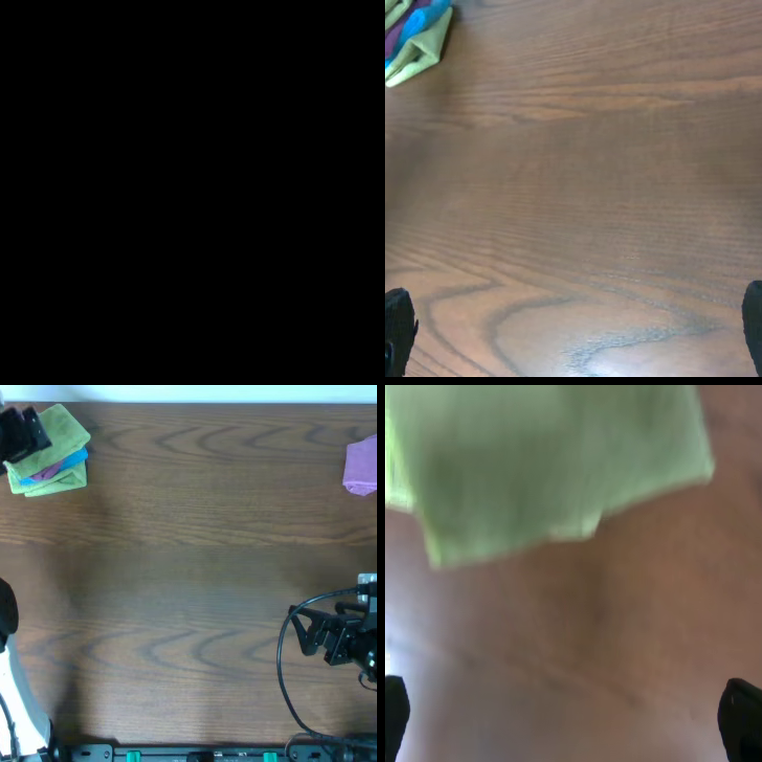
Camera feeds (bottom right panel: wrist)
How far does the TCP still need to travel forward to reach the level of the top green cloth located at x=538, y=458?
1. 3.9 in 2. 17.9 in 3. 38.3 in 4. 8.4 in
1.
